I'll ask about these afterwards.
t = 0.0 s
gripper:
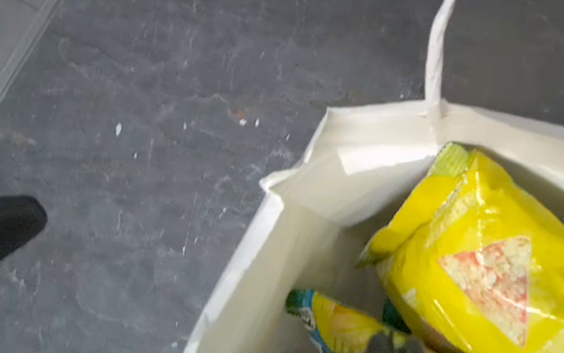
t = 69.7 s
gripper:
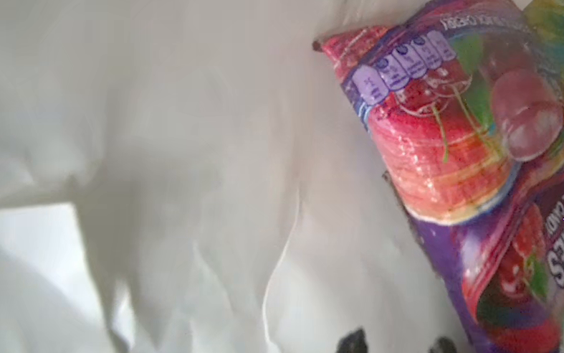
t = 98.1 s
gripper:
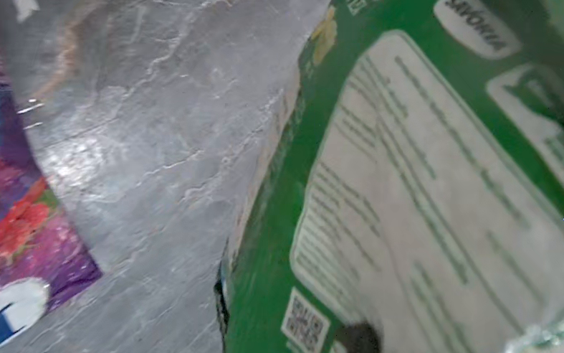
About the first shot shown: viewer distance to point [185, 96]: 49 cm.
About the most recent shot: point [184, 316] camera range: 33 cm.
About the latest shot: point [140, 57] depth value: 24 cm.
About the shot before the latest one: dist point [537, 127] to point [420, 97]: 5 cm.
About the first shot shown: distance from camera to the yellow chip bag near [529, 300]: 18 cm.
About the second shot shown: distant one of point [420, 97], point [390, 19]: Point [390, 19].
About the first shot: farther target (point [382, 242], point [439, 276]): Point [382, 242].
